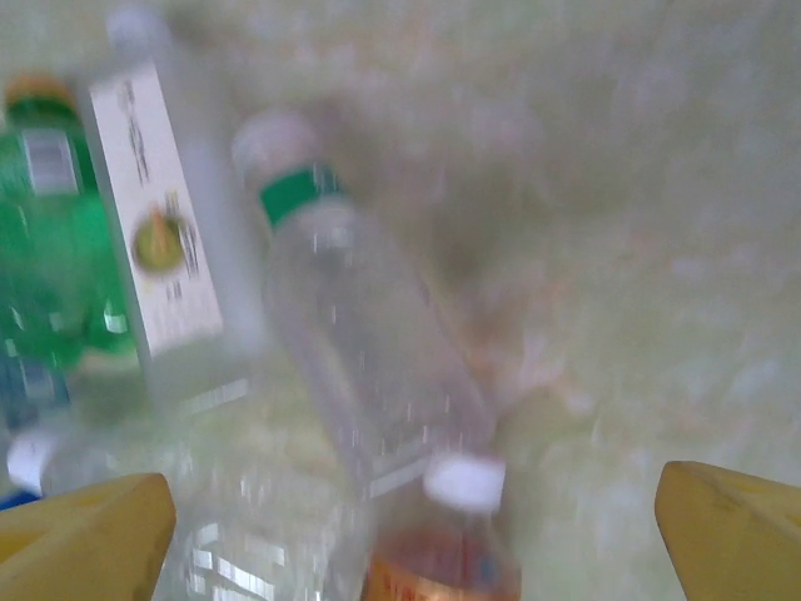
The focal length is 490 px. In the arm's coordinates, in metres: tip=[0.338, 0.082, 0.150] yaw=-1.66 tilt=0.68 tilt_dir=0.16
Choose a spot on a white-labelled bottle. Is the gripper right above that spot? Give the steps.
White-labelled bottle: pixel (157, 226)
Where the gripper would land: (459, 454)
Offset right in the image ≈ -0.117 m
Offset up in the image ≈ 0.091 m
Image right, in the arm's axes = (cos(yaw), sin(yaw)) = (cos(-1.66), sin(-1.66)) = (-0.089, -0.996)
Image up, in the arm's axes = (-sin(yaw), cos(yaw)) = (0.996, -0.089)
Move = offset right × image right + offset up × image up = -0.117 × (-0.089, -0.996) + 0.091 × (0.996, -0.089) = (0.101, 0.108) m
Goal = tip + move = (0.338, 0.082) + (0.101, 0.108) = (0.439, 0.190) m
Length of the move = √(0.101² + 0.108²) = 0.148 m
Lined up (within 0.02 m)? 0.148 ≥ 0.02, so no
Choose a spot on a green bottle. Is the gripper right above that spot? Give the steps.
Green bottle: pixel (56, 238)
Where the gripper would land: (459, 454)
Offset right in the image ≈ -0.171 m
Offset up in the image ≈ 0.093 m
Image right, in the arm's axes = (cos(yaw), sin(yaw)) = (cos(-1.66), sin(-1.66)) = (-0.089, -0.996)
Image up, in the arm's axes = (-sin(yaw), cos(yaw)) = (0.996, -0.089)
Move = offset right × image right + offset up × image up = -0.171 × (-0.089, -0.996) + 0.093 × (0.996, -0.089) = (0.108, 0.162) m
Goal = tip + move = (0.338, 0.082) + (0.108, 0.162) = (0.446, 0.244) m
Length of the move = √(0.108² + 0.162²) = 0.195 m
Lined up (within 0.02 m)? 0.195 ≥ 0.02, so no
